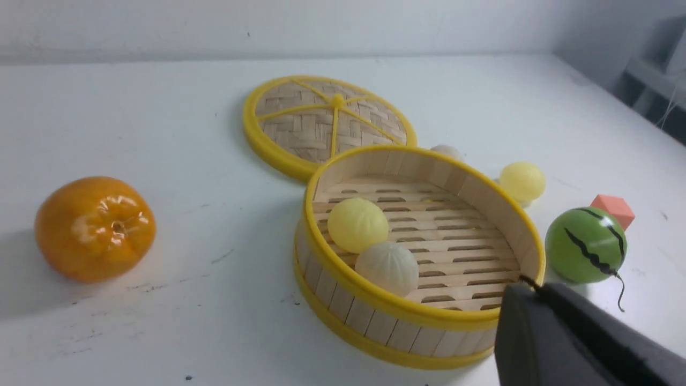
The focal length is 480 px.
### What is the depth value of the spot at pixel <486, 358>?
0.410 meters

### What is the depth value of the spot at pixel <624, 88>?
1.307 meters

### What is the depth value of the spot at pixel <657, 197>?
0.700 meters

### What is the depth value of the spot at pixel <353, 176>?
0.505 meters

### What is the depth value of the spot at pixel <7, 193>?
0.426 meters

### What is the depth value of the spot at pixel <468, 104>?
0.796 meters

